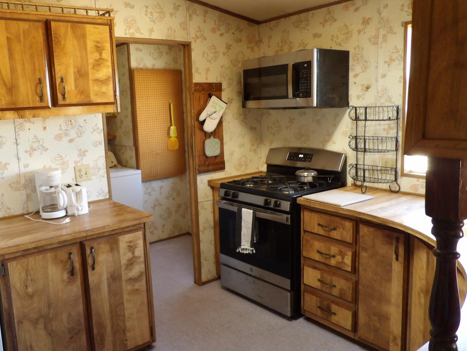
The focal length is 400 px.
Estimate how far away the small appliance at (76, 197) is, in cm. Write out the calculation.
Edge pixels: (73, 183), (79, 215)
Physical size ≈ 22.1 cm
Apparent size = √((79 - 73)² + (215 - 183)²) = 33 px
Depth = focal length · physical size / apparent size = 400 · 22.1 / 33 = 267.9 cm
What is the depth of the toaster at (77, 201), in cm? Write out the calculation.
Edge pixels: (73, 183), (79, 215)
Physical size ≈ 22.2 cm
Apparent size = √((79 - 73)² + (215 - 183)²) = 33 px
Depth = focal length · physical size / apparent size = 400 · 22.2 / 33 = 269.1 cm
